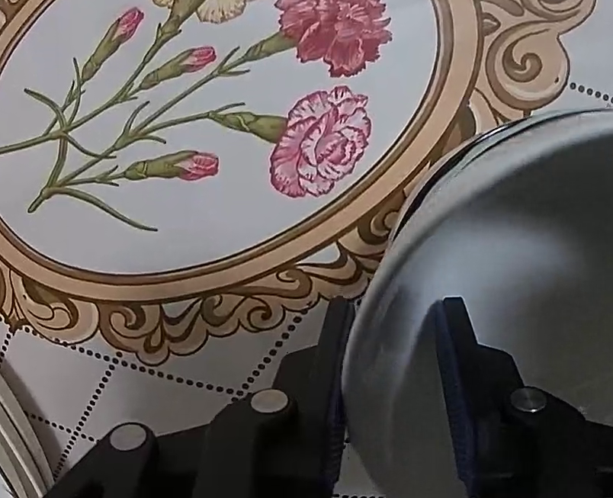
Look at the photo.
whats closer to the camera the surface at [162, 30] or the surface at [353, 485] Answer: The surface at [162, 30].
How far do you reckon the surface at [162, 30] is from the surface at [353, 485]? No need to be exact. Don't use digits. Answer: Twenty-two centimetres.
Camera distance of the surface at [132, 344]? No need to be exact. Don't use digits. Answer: Nineteen centimetres.
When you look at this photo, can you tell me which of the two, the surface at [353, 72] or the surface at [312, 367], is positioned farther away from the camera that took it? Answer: The surface at [353, 72].
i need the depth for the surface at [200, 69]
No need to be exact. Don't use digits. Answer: Sixteen centimetres.
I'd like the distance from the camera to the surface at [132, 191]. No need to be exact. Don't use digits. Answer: Eighteen centimetres.
